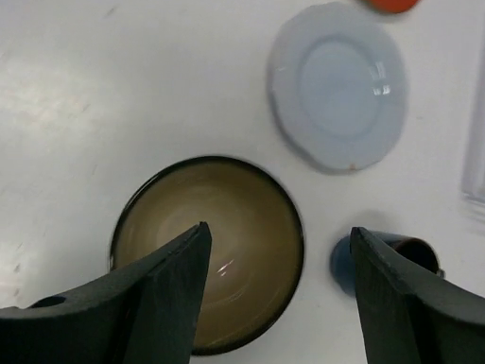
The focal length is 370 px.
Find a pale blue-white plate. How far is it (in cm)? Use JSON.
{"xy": [337, 86], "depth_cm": 33.9}
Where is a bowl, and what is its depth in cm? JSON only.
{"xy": [255, 266], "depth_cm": 27.8}
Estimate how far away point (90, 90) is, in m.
0.251
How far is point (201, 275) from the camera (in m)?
0.138
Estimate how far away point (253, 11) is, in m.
0.306
